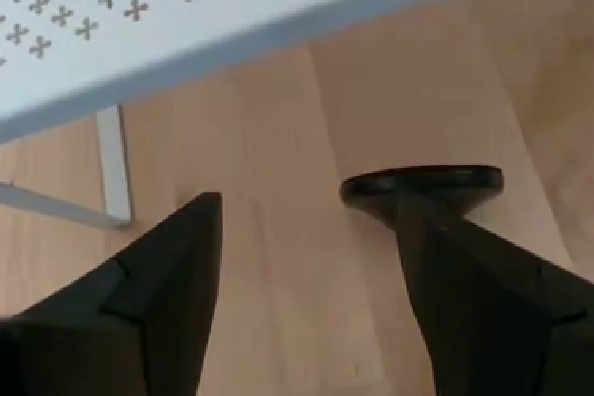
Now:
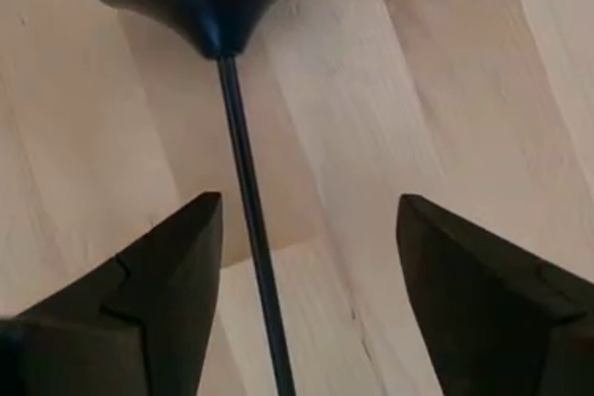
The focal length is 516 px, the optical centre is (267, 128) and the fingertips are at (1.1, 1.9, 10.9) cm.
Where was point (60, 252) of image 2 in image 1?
[289, 377]
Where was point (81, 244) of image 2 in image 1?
[303, 375]
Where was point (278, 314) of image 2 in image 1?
out of view
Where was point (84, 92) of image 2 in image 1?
[319, 260]
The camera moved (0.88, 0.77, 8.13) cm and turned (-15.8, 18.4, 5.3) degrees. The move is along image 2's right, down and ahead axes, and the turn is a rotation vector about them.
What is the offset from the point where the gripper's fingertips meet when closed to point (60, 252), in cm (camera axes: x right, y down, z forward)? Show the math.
In image 1: (289, 377)
Lens distortion: small
Corrected for the turn = (289, 377) rotated by (15.8, -18.4, -5.3) degrees = (140, 227)
Disparity in x = 140 - 60 = 80 px
Pixels from centre = 140 - 267 = -127 px
Depth = (focal length * move right - pixels from centre * move ahead) / disparity = (516 * 0.88 - (-127) * 8.13) / 80 = (454.08 - (-1032.51)) / 80 = 1486.59 / 80 = 18.6 cm
Right of the camera = (x - centre x) * depth / focal length = (60 - 267) * 18.6 / 516 = -7.5 cm
Down from the camera = (y - centre y) * depth / focal length = (252 - 128) * 18.6 / 516 = 4.5 cm
Offset = (right, down, depth) - fingertips = (-7.5, 4.5, 18.6) - (1.1, 1.9, 10.9) = (-8.6, 2.6, 7.7) cm
If I closed now, would that point be between the fingertips? no
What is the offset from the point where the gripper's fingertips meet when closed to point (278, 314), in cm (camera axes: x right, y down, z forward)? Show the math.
In image 1: out of view, so can't triangulate
Depth by eye ~ 15.4 cm
Right of the camera = (x - centre x) * depth / focal length = (278 - 267) * 15.4 / 516 = 0.3 cm
Down from the camera = (y - centre y) * depth / focal length = (314 - 128) * 15.4 / 516 = 5.6 cm
Offset = (right, down, depth) - fingertips = (0.3, 5.6, 15.4) - (1.1, 1.9, 10.9) = (-0.8, 3.7, 4.5) cm
If I closed now, would that point be between the fingertips? no
